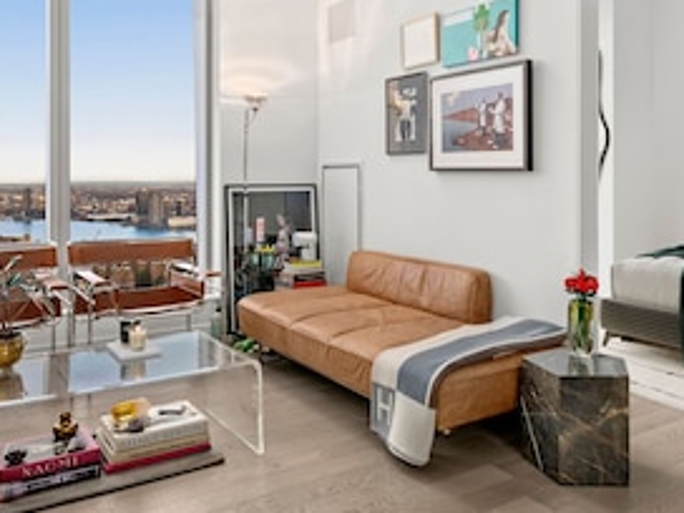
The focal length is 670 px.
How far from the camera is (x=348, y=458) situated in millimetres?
2939

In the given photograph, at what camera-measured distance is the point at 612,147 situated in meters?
6.47

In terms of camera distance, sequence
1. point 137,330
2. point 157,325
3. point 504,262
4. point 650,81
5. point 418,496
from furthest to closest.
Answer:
1. point 650,81
2. point 157,325
3. point 504,262
4. point 137,330
5. point 418,496

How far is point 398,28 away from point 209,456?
3.01 m

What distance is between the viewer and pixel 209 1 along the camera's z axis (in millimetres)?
4835

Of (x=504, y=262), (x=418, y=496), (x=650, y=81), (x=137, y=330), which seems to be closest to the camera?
(x=418, y=496)

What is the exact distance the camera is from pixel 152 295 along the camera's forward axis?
403 centimetres

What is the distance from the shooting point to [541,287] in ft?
11.8

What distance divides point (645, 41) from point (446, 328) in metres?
4.85

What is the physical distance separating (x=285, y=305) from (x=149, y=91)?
189 cm

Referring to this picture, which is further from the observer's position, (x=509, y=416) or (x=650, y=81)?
(x=650, y=81)

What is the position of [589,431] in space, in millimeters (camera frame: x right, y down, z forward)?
(950, 653, 2675)

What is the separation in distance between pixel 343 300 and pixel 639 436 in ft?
5.85

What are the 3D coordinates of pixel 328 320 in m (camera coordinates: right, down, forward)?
(-0.08, 0.33, 3.74)

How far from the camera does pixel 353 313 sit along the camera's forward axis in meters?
3.91

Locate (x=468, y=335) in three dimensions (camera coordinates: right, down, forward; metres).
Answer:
(0.58, 0.35, 3.15)

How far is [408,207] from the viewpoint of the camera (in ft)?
14.8

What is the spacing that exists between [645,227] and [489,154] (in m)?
3.80

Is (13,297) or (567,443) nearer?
(567,443)

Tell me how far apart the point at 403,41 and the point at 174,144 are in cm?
182

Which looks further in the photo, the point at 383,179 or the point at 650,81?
the point at 650,81

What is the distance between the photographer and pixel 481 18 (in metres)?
3.77

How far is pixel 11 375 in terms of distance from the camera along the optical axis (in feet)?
9.45
